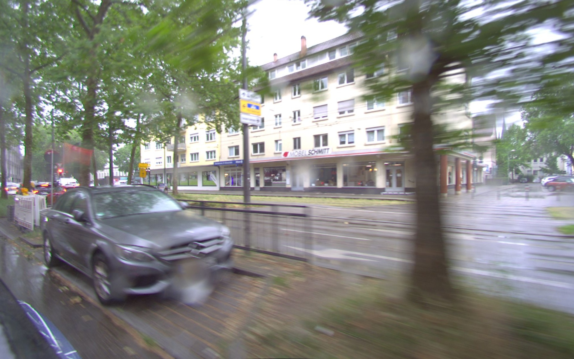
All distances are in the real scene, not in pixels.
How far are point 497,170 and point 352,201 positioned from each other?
210 feet

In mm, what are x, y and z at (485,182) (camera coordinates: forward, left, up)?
(59109, -40179, -749)

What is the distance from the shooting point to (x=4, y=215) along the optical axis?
46.3 feet

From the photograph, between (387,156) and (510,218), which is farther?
(387,156)

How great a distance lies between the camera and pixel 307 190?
30.2 m

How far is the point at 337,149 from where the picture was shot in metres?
27.9

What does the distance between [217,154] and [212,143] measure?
6.88 feet

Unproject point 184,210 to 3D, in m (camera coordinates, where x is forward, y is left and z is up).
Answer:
(5.17, 1.69, -0.54)

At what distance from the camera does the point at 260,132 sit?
3465cm

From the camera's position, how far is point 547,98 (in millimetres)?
2816

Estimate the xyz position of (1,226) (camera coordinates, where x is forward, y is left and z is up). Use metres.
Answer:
(11.89, 11.23, -1.84)

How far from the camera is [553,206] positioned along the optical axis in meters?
15.2

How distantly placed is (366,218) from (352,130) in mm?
17094

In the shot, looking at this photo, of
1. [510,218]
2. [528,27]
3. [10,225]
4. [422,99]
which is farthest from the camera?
[10,225]

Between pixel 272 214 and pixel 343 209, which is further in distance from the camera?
pixel 343 209

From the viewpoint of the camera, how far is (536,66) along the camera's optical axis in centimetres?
263

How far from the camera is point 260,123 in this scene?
685 inches

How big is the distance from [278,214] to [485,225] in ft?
25.7

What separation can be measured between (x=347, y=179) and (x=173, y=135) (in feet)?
66.7

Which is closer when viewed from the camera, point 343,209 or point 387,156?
point 343,209

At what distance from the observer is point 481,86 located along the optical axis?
3348 millimetres

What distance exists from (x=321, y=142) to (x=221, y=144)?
1565 centimetres

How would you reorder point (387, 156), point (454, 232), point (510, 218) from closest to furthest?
1. point (454, 232)
2. point (510, 218)
3. point (387, 156)
